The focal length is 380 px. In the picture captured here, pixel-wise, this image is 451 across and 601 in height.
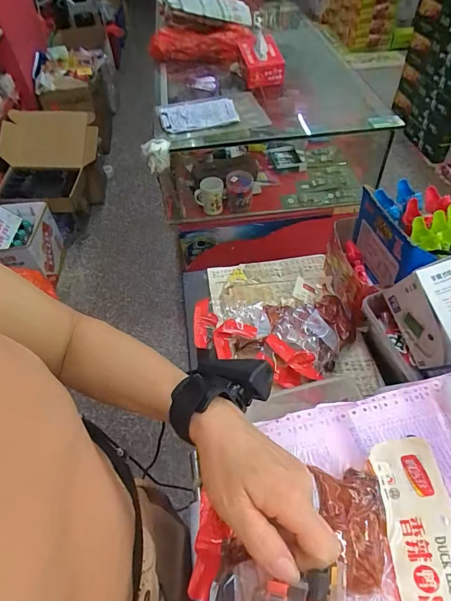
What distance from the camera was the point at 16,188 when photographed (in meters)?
1.897

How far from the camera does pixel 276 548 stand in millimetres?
230

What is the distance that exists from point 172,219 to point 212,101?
37.6 centimetres

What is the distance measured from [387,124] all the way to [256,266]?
0.580 meters

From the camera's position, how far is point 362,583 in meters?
0.318

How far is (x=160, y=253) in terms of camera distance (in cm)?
192.0

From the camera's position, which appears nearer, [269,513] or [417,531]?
[269,513]

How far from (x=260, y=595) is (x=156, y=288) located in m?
1.613

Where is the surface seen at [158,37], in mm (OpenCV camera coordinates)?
(-254, -991, 1415)

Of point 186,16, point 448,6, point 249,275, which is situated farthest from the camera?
point 448,6

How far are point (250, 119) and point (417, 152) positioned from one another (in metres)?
1.688

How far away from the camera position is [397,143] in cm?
242.2

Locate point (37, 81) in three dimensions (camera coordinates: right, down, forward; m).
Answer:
(-1.064, -1.239, 2.124)

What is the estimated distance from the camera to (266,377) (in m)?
0.336

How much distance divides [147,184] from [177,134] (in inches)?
49.43

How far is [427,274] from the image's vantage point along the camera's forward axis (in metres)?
0.527

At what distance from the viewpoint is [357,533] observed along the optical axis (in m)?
0.334

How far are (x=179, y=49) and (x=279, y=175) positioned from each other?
567mm

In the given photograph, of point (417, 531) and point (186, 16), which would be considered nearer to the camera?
point (417, 531)

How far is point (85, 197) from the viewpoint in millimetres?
2125

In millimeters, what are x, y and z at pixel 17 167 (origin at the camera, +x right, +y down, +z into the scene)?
(-1031, -659, 1862)

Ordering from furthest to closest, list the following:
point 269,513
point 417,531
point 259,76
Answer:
point 259,76
point 417,531
point 269,513

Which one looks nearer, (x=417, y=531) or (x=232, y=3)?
(x=417, y=531)
